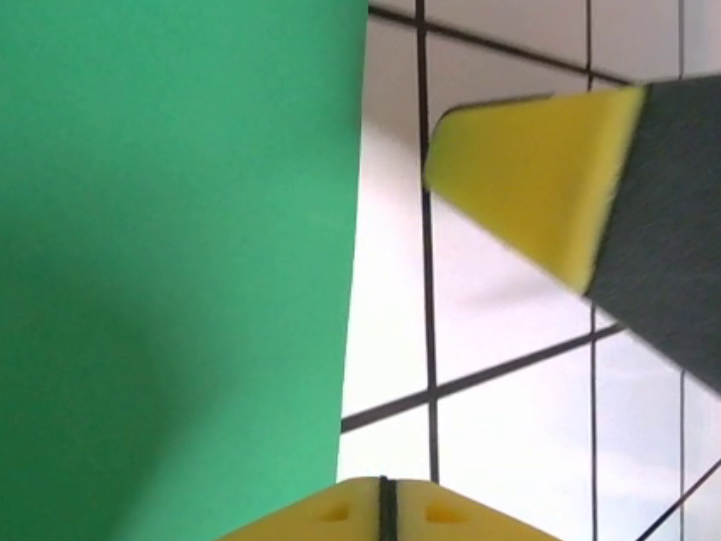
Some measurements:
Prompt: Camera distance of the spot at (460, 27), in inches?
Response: 7.5in

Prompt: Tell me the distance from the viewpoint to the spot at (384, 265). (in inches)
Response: 6.7in

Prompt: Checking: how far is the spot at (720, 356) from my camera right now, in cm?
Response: 11.1cm

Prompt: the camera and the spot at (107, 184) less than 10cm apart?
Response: No

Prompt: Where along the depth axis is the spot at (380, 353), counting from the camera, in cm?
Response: 17.1cm

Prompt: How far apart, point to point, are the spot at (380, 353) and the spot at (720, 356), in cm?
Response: 8.2cm

